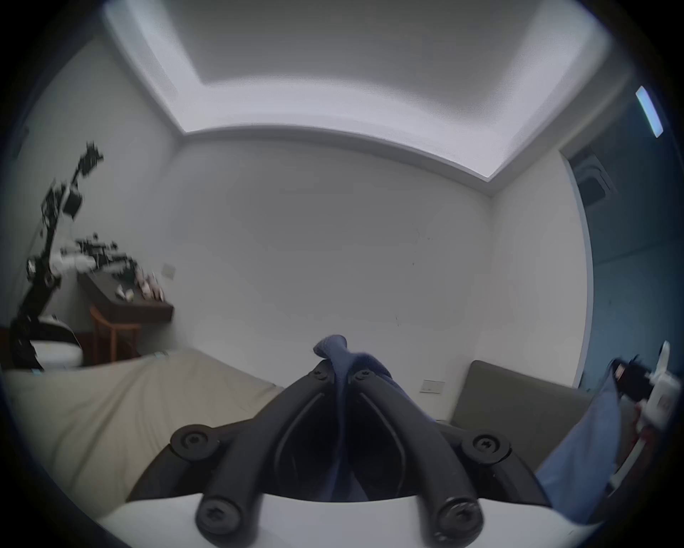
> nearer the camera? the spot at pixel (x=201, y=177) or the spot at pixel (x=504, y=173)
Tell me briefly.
The spot at pixel (x=504, y=173) sits closer.
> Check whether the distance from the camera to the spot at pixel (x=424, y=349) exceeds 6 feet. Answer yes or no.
no
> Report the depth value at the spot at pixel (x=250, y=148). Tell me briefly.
4.8 feet or so.
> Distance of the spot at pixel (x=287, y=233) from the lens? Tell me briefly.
The depth is 4.4 feet.
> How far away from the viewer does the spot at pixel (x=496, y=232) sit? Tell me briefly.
Around 4.3 feet.
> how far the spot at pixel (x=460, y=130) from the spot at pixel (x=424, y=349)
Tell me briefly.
It comes to 5.2 feet.
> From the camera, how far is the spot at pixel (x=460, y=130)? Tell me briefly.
It's roughly 3.5 feet from the lens.
